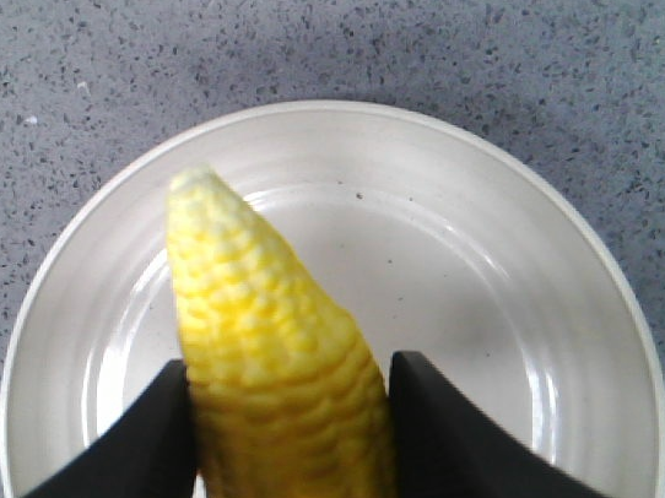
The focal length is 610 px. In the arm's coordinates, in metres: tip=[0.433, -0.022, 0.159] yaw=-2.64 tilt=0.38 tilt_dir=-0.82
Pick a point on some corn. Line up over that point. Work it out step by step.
Corn: at (288, 393)
Spot straight below the gripper: (293, 397)
Gap right in the image: about 0.001 m
Gap up in the image: about 0.005 m
Image right, in the arm's axes = (cos(yaw), sin(yaw)) = (cos(-2.64), sin(-2.64)) = (-0.877, -0.481)
Image up, in the arm's axes = (-sin(yaw), cos(yaw)) = (0.481, -0.877)
Move = gap right * image right + gap up * image up = 0.001 * (-0.877, -0.481) + 0.005 * (0.481, -0.877) = (0.002, -0.005) m
Target = tip + move = (0.433, -0.022) + (0.002, -0.005) = (0.435, -0.027) m
Length of the move = sqrt(0.002^2 + (-0.005)^2) = 0.005 m
Lined up already (within 0.02 m)? 0.005 < 0.02, so yes
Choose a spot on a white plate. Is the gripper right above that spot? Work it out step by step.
White plate: at (458, 258)
Spot straight below the gripper: (293, 397)
Gap right in the image: about 0.046 m
Gap up in the image: about 0.026 m
Image right, in the arm's axes = (cos(yaw), sin(yaw)) = (cos(-2.64), sin(-2.64)) = (-0.877, -0.481)
Image up, in the arm's axes = (-sin(yaw), cos(yaw)) = (0.481, -0.877)
Move = gap right * image right + gap up * image up = 0.046 * (-0.877, -0.481) + 0.026 * (0.481, -0.877) = (-0.028, -0.045) m
Target = tip + move = (0.433, -0.022) + (-0.028, -0.045) = (0.405, -0.067) m
Length of the move = sqrt((-0.028)^2 + (-0.045)^2) = 0.053 m
Lined up (within 0.02 m)? 0.053 >= 0.02, so no
